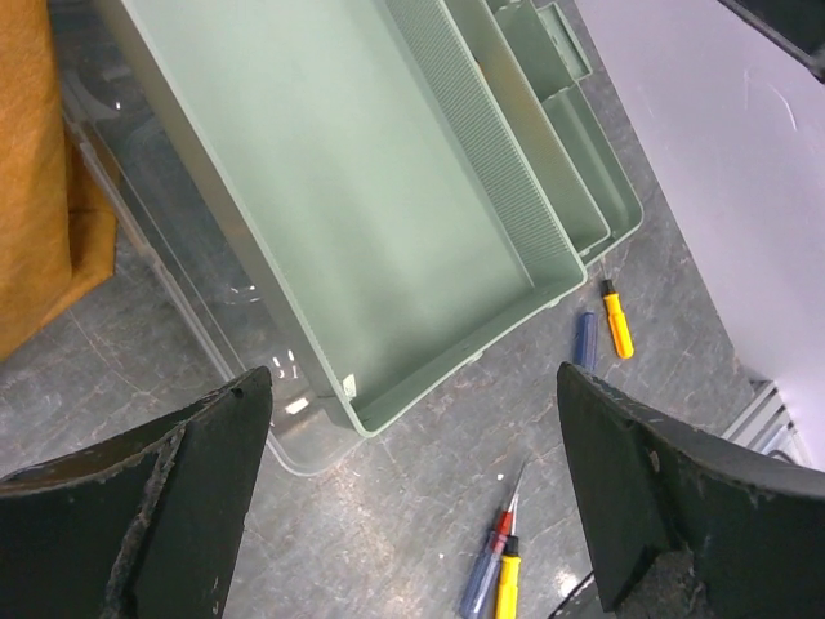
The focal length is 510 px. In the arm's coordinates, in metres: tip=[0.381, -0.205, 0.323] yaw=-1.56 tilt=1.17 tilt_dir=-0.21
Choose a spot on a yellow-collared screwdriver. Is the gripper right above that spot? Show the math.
Yellow-collared screwdriver: pixel (511, 561)
Where the gripper would land: (328, 399)
Offset right in the image ≈ 0.252 m
Offset up in the image ≈ -0.133 m
Image right, in the arm's axes = (cos(yaw), sin(yaw)) = (cos(-1.56), sin(-1.56)) = (0.011, -1.000)
Image up, in the arm's axes = (-sin(yaw), cos(yaw)) = (1.000, 0.011)
Move = offset right · image right + offset up · image up = 0.252 · (0.011, -1.000) + (-0.133) · (1.000, 0.011) = (-0.130, -0.253) m
New position = tip + move = (0.381, -0.205) + (-0.130, -0.253) = (0.251, -0.458) m
Length of the move = √((-0.130)² + (-0.253)²) = 0.284 m
Lined up (within 0.02 m)? 0.284 ≥ 0.02, so no
